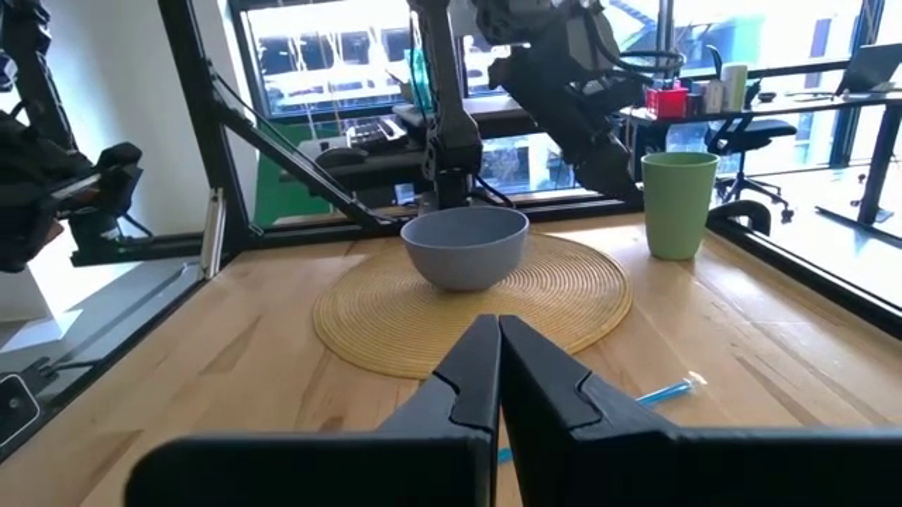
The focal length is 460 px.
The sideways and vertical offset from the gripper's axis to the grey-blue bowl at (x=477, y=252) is 0.6 centimeters to the right and 10.4 centimeters down.
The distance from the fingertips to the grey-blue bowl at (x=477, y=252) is 35.4 centimeters.
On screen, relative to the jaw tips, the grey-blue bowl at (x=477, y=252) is higher.
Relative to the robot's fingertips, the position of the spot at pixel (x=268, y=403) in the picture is lower.
